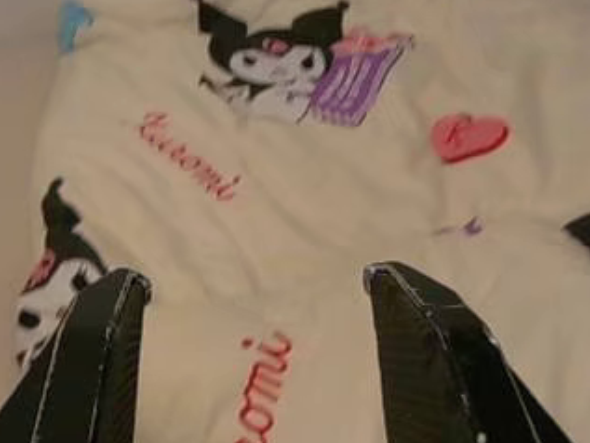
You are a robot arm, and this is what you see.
- Now find how far the surface at (175,99) is from the surface at (289,283). Give it in inches. Answer in a sentence.
- The 3D distance between the surface at (289,283) and the surface at (175,99) comes to 10.6 in.
- If I'm looking through this camera, how far away is the surface at (175,99)? Give it in inches. Answer in a sentence.
- Seen from the camera, the surface at (175,99) lies at a depth of 31.1 in.
- Checking: how far is the surface at (283,8) from the surface at (101,144)? Give it in inches. Answer in a sentence.
- The straight-line distance between the surface at (283,8) and the surface at (101,144) is 12.5 in.
- ok so the surface at (67,384) and the surface at (101,144), which one is further away from the camera in this shot
Answer in a sentence.
- Looking at the surface at (67,384) and the surface at (101,144), the one further back is the surface at (101,144).
- Which is closer: the surface at (289,283), the surface at (583,412)? Answer in a sentence.
- Weighing the surface at (289,283) against the surface at (583,412) for camera distance, the nearer is the surface at (583,412).
- Quick check: how far is the surface at (67,384) from the surface at (583,412)? Give it in inches. Answer in a sentence.
- The straight-line distance between the surface at (67,384) and the surface at (583,412) is 17.0 in.
- Estimate the camera's range to the surface at (99,358). Give it in inches. Answer in a sentence.
- Judging by eye, the surface at (99,358) is 3.2 in from the camera.
